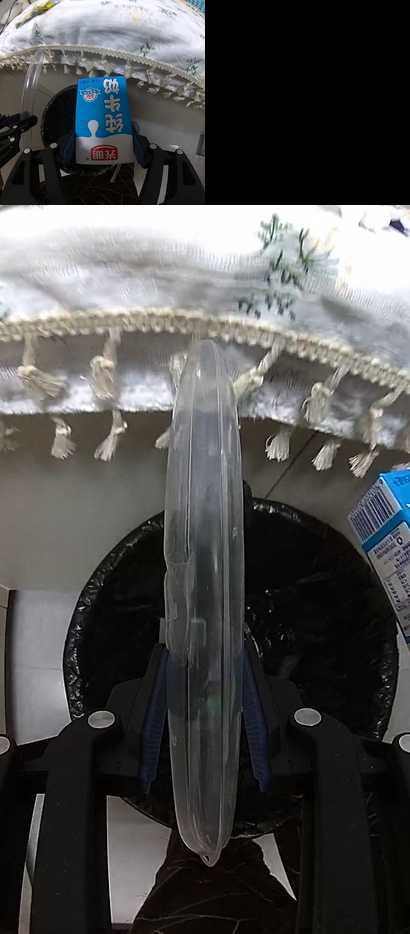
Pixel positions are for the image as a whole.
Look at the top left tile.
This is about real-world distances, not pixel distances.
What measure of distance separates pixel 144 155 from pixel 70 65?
181 mm

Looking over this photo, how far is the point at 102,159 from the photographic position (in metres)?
0.089

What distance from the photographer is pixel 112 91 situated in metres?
0.117

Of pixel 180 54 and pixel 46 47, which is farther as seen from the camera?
pixel 46 47

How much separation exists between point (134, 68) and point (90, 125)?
0.295 feet

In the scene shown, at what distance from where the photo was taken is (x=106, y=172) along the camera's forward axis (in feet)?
0.732

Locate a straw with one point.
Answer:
(115, 171)

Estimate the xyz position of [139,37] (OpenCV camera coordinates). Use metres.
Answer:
(0.035, -0.062, 0.072)

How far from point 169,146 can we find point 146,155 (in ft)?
3.234

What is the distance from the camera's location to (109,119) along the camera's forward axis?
105 mm

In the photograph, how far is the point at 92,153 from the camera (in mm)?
92

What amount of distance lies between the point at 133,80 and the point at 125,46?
0.364ft

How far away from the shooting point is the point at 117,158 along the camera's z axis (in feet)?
0.289

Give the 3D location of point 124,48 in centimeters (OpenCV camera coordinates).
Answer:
(2.2, -5.7, 9.0)

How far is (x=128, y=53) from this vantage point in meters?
0.092

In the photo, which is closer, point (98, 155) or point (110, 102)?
point (98, 155)

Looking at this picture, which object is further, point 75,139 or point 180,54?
point 75,139

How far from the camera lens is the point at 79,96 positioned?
11.8cm
